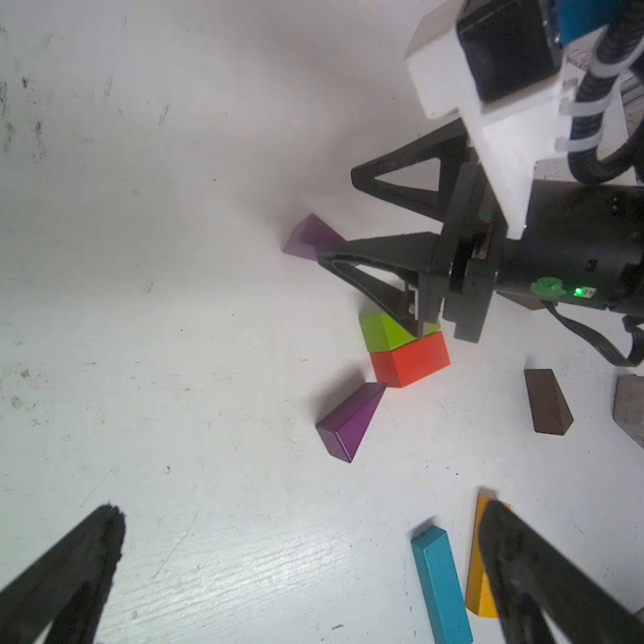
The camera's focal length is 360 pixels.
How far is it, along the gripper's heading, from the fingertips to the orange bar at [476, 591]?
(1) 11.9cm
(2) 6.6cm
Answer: 1
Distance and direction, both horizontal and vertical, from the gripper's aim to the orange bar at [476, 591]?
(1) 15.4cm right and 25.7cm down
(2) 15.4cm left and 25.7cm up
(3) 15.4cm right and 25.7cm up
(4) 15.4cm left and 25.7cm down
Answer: 1
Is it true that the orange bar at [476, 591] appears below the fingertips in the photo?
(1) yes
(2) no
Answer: 1
